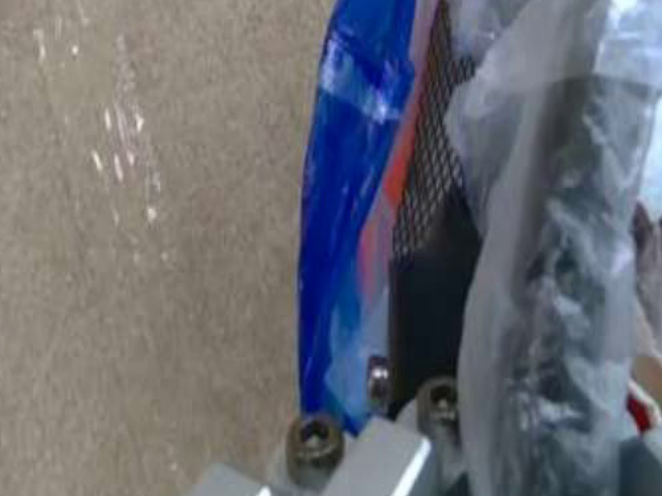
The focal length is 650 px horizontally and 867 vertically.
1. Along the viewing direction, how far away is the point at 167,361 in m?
0.355
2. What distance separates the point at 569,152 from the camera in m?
0.078
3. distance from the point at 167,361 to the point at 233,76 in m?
0.123
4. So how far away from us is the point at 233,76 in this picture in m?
0.372
